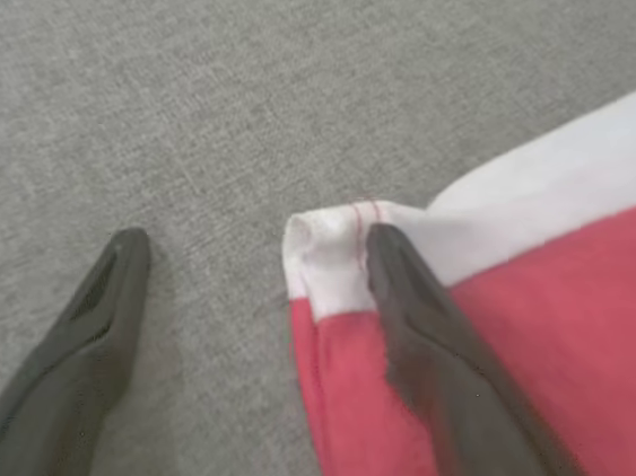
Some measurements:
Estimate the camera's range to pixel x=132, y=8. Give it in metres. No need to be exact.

about 0.13 m

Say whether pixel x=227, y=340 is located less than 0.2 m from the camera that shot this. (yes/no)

yes

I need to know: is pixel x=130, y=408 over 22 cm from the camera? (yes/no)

no

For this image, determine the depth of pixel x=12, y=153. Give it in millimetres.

about 103 mm

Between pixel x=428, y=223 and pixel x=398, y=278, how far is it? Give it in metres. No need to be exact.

about 0.02 m

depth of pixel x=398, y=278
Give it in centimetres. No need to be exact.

about 9 cm

